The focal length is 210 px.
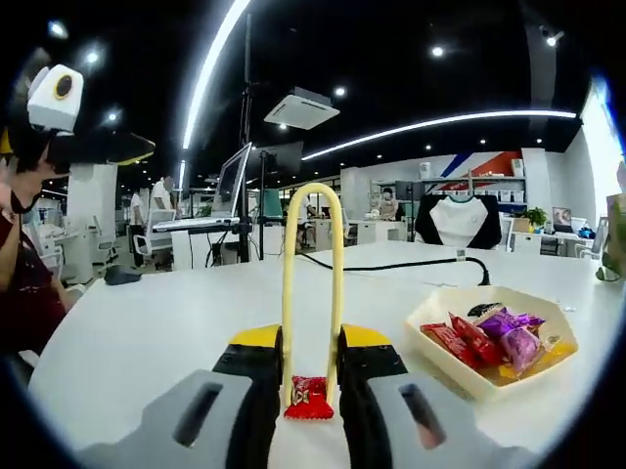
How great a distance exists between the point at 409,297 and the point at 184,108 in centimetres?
386.8

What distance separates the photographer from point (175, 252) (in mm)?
1539

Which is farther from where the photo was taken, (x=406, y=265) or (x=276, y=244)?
(x=276, y=244)

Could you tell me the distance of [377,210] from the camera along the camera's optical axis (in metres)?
4.023

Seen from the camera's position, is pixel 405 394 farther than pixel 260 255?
No

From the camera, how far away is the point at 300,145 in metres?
1.778

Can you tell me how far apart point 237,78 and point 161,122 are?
6.224 feet

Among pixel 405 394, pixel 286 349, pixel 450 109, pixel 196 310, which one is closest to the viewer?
pixel 405 394

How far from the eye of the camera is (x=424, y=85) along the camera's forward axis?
212.8 cm

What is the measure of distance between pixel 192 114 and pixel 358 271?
3.218 meters

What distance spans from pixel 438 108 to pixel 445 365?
13.330 ft

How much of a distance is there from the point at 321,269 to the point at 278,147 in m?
1.656

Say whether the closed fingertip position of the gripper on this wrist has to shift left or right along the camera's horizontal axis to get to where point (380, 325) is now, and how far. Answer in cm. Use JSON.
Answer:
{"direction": "right", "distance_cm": 7.1}

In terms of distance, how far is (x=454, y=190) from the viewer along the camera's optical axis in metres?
3.912

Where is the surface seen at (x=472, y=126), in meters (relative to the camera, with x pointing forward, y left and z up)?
(2.820, -3.351, 2.216)

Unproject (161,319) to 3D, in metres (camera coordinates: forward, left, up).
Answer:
(0.198, 0.194, -0.113)

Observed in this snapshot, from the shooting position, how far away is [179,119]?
9.115 feet

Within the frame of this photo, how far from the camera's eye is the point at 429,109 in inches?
107.84

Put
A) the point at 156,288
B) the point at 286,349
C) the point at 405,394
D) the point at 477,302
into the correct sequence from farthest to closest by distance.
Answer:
the point at 156,288, the point at 477,302, the point at 286,349, the point at 405,394

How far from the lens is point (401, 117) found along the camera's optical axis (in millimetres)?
3231

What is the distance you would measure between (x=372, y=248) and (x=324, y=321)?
57.7 cm

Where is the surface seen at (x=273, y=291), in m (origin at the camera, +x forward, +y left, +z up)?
(0.338, 0.064, -0.100)

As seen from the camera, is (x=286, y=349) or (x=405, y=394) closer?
(x=405, y=394)

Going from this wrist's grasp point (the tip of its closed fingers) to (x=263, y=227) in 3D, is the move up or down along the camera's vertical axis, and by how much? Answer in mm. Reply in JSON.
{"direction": "up", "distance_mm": 110}

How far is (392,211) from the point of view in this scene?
13.507 feet

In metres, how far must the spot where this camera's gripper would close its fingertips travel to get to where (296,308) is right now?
0.160

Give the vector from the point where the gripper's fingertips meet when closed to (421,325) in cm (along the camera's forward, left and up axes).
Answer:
(4.8, -10.3, -4.1)
